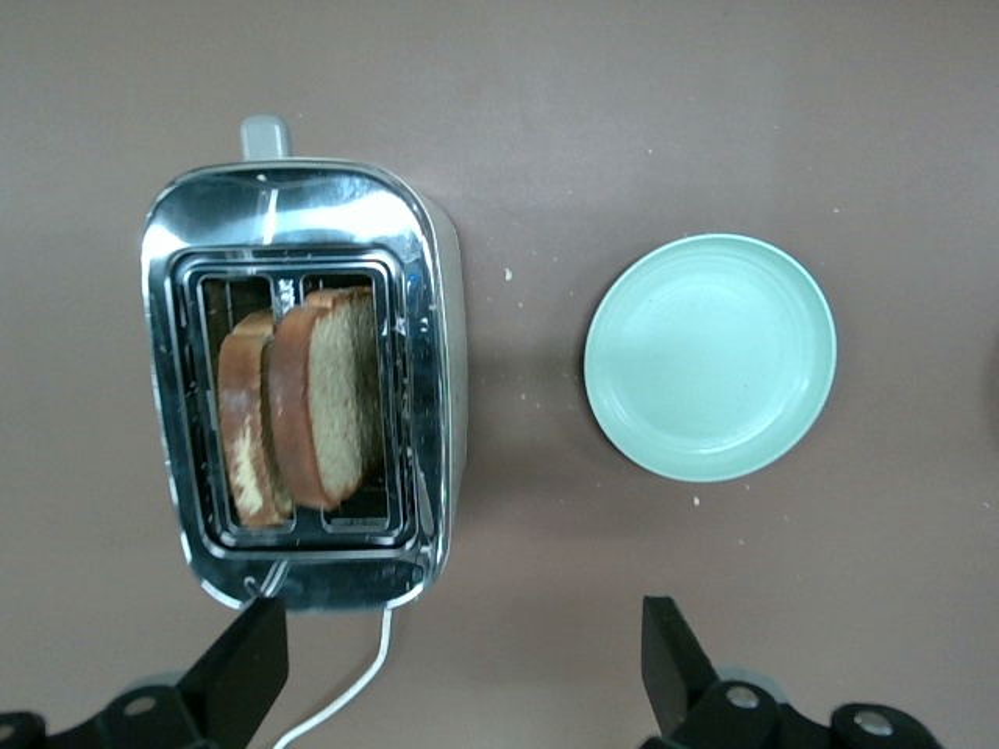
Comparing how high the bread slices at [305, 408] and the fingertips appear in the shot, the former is higher.
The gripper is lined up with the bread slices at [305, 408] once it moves 3.1 inches left and 1.6 inches up.
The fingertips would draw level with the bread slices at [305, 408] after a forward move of 4.3 inches.
